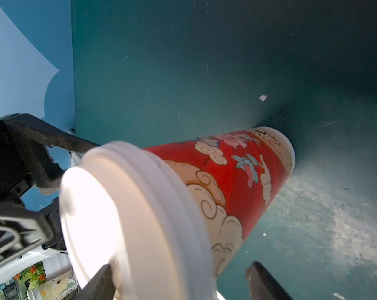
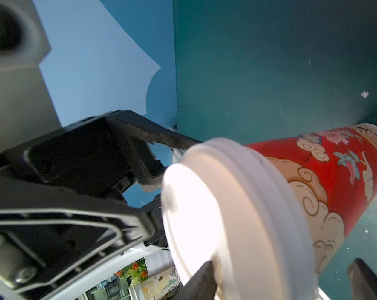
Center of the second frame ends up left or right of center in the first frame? left
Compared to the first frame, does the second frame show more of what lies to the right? no
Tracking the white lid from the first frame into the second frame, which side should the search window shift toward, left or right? right
